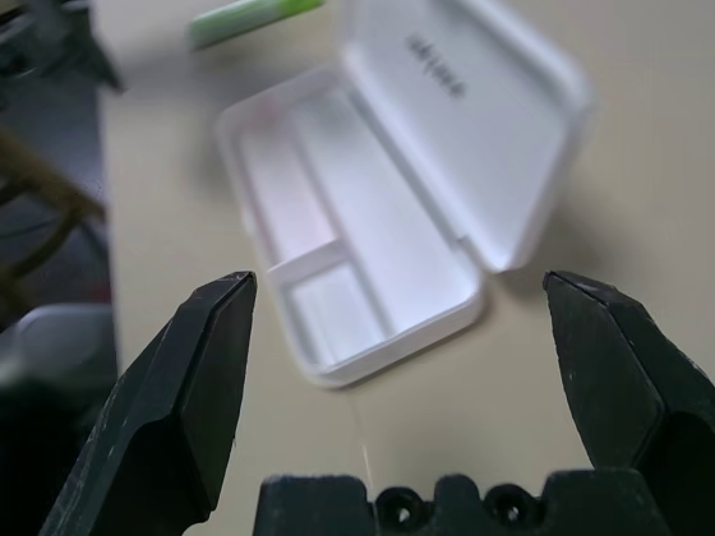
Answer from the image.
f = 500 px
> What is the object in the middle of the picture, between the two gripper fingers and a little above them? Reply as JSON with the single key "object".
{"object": "open white case with compartments"}
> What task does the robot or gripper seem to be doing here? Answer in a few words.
Possibly handling or closing an open case
> How far away from the viewer does the light-green stick near x=255, y=13 sit? (Unit: centimetres)
approx. 38.8 cm
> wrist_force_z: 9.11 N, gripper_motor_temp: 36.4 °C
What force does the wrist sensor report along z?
The wrist sensor reports a z force of 9.11 N.
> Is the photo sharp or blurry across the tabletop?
The tabletop scene looks blurry and out of focus.
